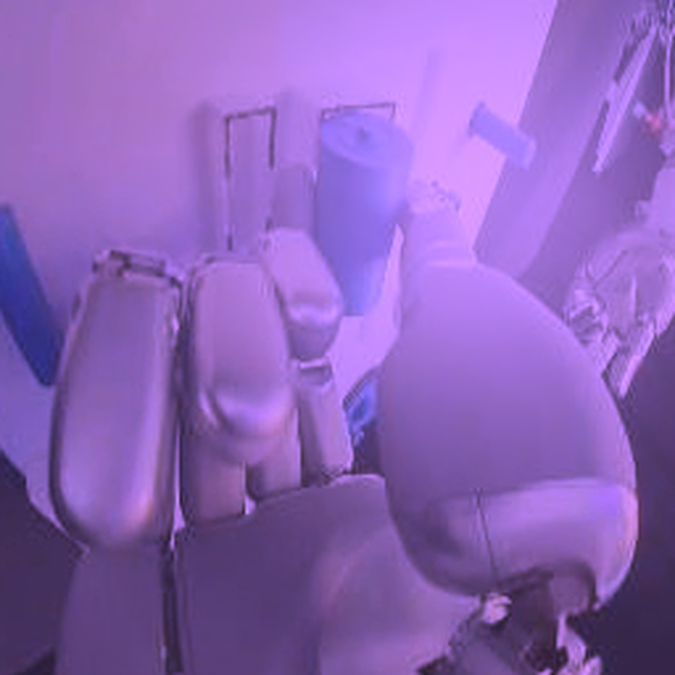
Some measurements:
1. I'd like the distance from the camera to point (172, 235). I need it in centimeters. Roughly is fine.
around 12 cm
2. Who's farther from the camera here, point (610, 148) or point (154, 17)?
point (610, 148)
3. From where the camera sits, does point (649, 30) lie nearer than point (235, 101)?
no
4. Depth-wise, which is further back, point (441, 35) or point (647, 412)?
point (647, 412)
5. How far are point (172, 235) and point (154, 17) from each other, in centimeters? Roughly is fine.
around 6 cm
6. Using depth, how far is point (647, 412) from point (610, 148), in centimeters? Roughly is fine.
around 94 cm
